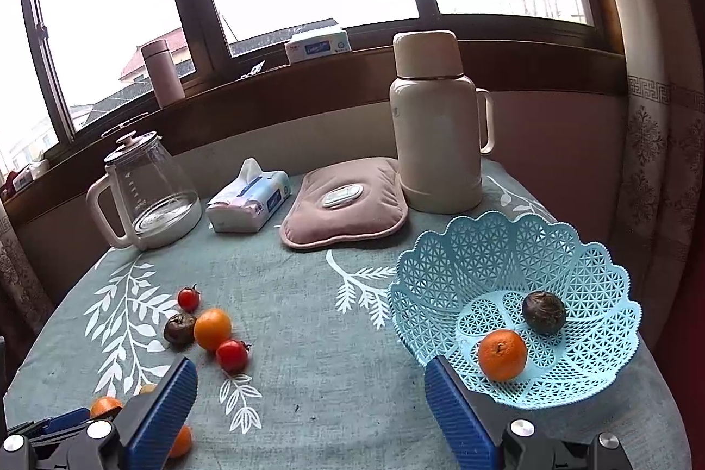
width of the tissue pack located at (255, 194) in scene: 138 mm
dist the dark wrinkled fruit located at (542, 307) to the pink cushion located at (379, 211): 229 mm
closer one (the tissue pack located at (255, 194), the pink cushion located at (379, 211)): the pink cushion
